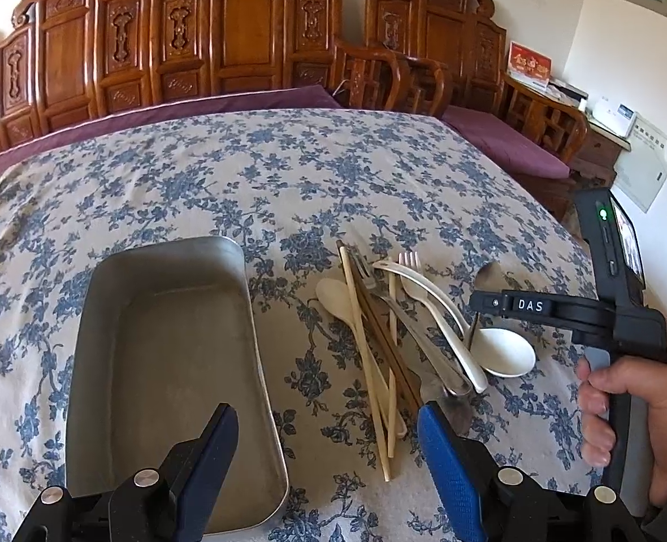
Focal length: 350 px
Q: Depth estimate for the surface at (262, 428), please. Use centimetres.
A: Estimated at 20.9 cm.
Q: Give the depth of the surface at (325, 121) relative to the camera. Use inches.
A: 25.0 in, roughly.
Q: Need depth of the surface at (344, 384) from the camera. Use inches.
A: It's roughly 9.5 in from the lens.
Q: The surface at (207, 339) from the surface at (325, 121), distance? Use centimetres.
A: I get 52.2 cm.
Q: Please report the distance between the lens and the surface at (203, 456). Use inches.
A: 3.1 in or so.
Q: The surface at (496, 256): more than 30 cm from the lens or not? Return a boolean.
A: True
